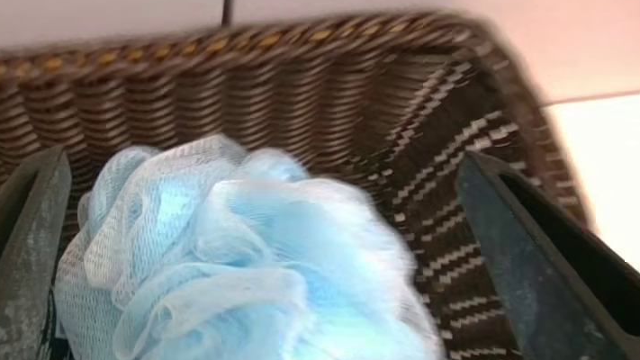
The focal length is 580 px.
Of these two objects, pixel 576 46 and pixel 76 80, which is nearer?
pixel 76 80

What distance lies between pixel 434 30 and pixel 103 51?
135 millimetres

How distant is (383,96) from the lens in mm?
278

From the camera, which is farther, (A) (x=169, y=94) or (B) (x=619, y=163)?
(B) (x=619, y=163)

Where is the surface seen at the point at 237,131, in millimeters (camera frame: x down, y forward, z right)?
(-22, 269, -39)

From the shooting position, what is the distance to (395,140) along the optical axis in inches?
11.86

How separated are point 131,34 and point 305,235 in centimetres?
10.6

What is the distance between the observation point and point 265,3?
0.224 metres

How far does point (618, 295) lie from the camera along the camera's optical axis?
0.097m

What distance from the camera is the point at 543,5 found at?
280 millimetres

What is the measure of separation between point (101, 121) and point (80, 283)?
0.076 metres

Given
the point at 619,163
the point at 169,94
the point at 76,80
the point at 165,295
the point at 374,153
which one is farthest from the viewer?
the point at 619,163

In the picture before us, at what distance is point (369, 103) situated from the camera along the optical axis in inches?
11.09

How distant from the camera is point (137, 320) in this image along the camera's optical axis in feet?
0.571

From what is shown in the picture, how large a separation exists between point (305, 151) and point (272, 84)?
0.066 m

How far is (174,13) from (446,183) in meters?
0.143

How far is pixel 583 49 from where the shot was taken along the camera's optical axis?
331mm

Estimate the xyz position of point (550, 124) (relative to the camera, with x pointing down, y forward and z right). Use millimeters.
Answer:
(-22, 251, 90)

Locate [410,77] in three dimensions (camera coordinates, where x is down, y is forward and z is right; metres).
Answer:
(-0.045, 0.267, 0.038)

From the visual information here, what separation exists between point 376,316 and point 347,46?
0.362 feet

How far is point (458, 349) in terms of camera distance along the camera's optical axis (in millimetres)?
276

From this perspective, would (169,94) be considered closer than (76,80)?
No

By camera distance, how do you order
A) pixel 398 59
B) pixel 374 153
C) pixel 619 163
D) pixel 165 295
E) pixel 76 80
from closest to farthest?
1. pixel 165 295
2. pixel 76 80
3. pixel 398 59
4. pixel 374 153
5. pixel 619 163
